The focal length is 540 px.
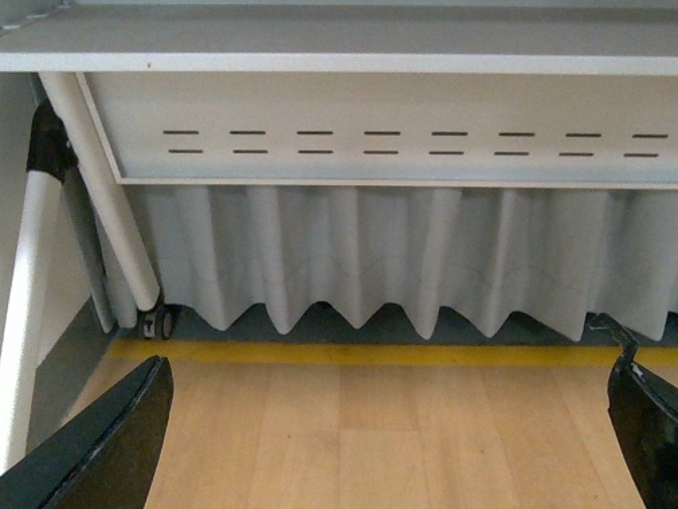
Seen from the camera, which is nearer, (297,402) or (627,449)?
(627,449)

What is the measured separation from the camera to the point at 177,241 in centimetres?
85.8

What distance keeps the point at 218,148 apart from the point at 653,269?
2.295ft

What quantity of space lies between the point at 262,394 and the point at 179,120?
1.393 ft

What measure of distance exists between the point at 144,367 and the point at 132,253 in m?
0.777

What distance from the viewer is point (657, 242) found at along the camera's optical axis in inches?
32.77

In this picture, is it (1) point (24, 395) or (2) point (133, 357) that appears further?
(2) point (133, 357)

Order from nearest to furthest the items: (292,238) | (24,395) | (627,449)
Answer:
1. (627,449)
2. (24,395)
3. (292,238)

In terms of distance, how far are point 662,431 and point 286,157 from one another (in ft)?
2.287

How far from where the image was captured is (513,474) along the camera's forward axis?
2.348 ft

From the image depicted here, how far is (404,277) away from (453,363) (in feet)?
0.534

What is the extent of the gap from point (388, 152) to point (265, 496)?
0.482 m

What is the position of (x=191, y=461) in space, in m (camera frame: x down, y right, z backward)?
(0.281, -0.201, -0.727)

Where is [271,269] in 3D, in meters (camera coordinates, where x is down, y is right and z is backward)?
(0.024, -0.108, -0.863)

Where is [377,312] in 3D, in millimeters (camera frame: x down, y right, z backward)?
(106, 72, -996)

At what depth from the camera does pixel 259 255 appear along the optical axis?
2.821 feet

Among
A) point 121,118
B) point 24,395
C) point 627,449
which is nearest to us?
point 627,449

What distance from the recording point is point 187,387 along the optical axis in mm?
839

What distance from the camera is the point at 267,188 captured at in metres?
0.786

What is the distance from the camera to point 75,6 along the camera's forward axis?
26.16 inches

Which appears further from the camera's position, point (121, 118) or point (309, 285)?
point (309, 285)

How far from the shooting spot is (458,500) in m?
0.685

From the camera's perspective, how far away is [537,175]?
755 millimetres
